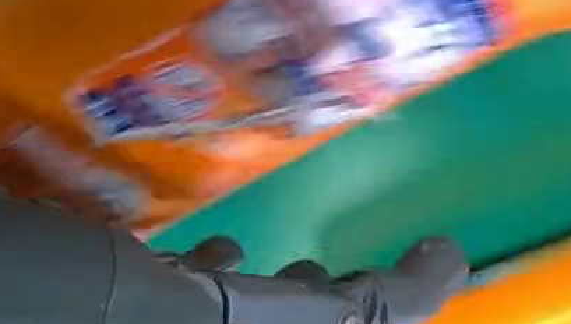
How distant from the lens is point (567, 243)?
1.084 ft

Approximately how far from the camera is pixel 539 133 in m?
0.269

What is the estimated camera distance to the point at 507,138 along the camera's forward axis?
0.271 meters

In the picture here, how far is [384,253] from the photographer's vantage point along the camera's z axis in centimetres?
33.5

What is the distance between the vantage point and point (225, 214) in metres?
0.289

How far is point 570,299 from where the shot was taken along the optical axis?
0.305m

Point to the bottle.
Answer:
[332,20]
